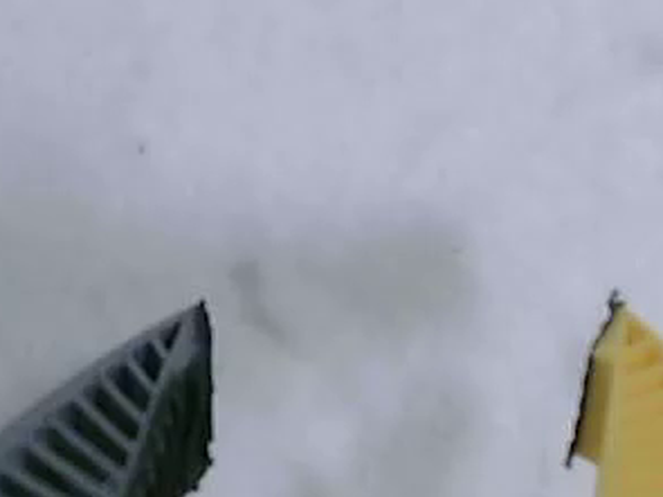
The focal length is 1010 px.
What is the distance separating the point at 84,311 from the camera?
142 mm

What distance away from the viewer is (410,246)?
5.68 inches

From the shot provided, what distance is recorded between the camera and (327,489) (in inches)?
5.69

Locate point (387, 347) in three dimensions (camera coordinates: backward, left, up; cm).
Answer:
(-14.4, -0.8, -1.4)

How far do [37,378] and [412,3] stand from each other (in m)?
0.075

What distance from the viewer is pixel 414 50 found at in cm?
14.3

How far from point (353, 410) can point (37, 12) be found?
72 millimetres

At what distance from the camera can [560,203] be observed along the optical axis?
145 millimetres

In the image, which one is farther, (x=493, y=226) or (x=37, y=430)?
(x=493, y=226)

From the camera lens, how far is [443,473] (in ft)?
0.477

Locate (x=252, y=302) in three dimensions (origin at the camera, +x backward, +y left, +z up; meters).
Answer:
(-0.143, 0.011, -0.008)

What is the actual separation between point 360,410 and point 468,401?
0.015m

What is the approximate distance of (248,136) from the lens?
0.467 ft

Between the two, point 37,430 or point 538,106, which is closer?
point 37,430

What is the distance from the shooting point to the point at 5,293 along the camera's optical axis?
5.55 inches

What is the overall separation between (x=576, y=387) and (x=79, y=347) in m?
0.069

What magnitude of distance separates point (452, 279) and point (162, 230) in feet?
0.136

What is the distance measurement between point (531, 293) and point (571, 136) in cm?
2.3

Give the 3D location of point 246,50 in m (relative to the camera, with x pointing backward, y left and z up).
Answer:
(-0.142, 0.012, 0.028)

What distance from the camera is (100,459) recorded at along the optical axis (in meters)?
0.100
